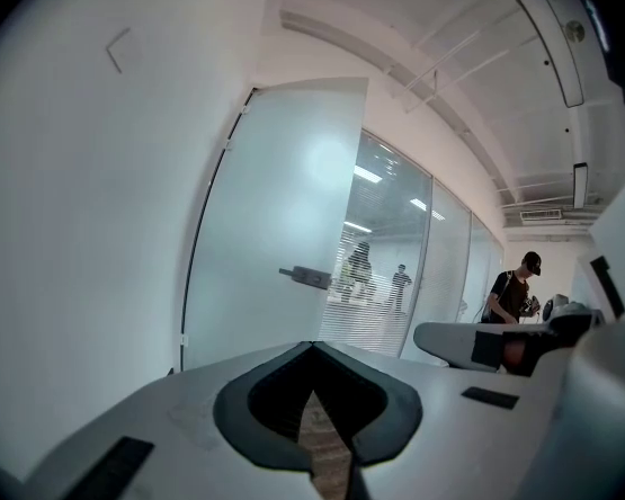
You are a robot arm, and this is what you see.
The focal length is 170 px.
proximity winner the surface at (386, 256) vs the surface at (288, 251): The surface at (288, 251)
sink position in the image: Sink not found
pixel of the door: (273, 220)
